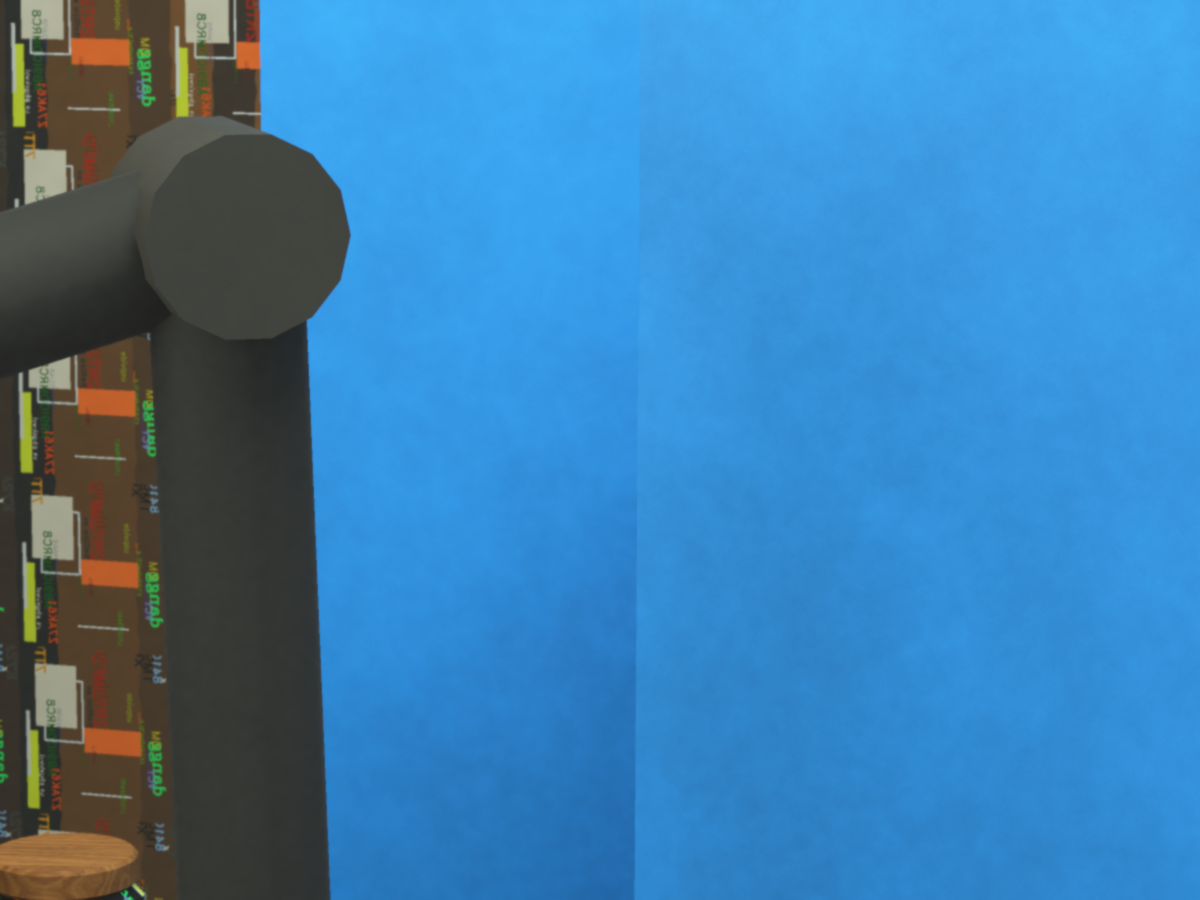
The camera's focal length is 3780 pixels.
From the lens, the spot at pixel 393,658 is about 1.76 metres away.
Judging by eye, the spot at pixel 506,862 is 1.76 metres from the camera.
The camera sees the spot at pixel 9,827 at a depth of 4.24 metres.
The segment joining the spot at pixel 900,683 and the spot at pixel 120,859 has a length of 0.58 metres.
From the camera, the spot at pixel 159,740 is more distant than the spot at pixel 120,859 by 2.41 metres.
As for the spot at pixel 900,683 and the spot at pixel 571,673, the farther away is the spot at pixel 571,673.
The estimated distance from the spot at pixel 571,673 to the spot at pixel 393,658 is 0.09 metres.
